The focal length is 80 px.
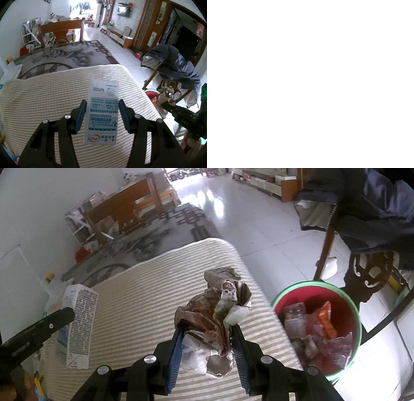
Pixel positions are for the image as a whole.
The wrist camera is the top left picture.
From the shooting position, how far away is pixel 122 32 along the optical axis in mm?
2661

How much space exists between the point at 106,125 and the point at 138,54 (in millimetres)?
2444

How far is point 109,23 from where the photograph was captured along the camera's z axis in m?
3.119

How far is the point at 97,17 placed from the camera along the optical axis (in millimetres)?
3717

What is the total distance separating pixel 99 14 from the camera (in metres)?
3.581

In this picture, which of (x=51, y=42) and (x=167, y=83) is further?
(x=51, y=42)

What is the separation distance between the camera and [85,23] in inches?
153.65

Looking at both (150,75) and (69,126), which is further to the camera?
(150,75)

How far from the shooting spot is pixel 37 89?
0.259m

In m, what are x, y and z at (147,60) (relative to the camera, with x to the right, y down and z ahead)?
(0.439, -0.207, 0.670)

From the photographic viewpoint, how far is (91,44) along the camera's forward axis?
0.580 metres

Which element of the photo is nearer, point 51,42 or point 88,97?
point 88,97

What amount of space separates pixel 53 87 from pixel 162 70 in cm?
76.1

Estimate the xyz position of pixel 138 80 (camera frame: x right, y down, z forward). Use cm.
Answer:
(75.8, -2.0, 155.9)

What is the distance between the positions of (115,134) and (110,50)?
2.353 m

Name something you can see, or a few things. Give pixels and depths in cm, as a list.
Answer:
- patterned rug (62,58): 41.8 cm
- striped cushion (52,98): 25.3 cm
- wooden bench (61,32): 51.3 cm
- bin (151,93): 49.4 cm

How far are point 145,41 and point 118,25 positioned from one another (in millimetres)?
1550

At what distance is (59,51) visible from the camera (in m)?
0.465
